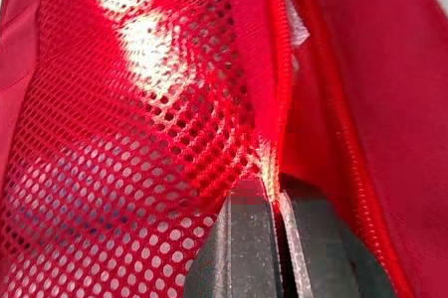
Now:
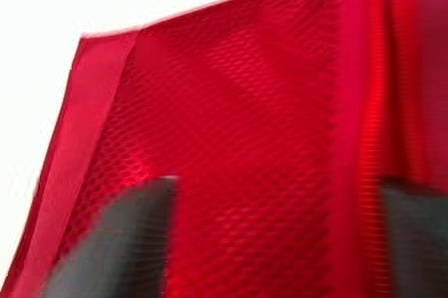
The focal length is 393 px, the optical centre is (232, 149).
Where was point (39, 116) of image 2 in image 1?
out of view
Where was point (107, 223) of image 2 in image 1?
on the gripper
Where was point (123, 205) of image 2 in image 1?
on the gripper
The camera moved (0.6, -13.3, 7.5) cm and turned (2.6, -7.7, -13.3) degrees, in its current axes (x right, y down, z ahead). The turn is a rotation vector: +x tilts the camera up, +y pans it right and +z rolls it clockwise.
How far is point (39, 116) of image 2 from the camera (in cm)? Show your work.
In image 1: out of view, so can't triangulate
Depth: about 19.5 cm
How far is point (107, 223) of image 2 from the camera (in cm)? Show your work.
In image 1: it moves with the camera, so can't triangulate
Depth: about 7.3 cm
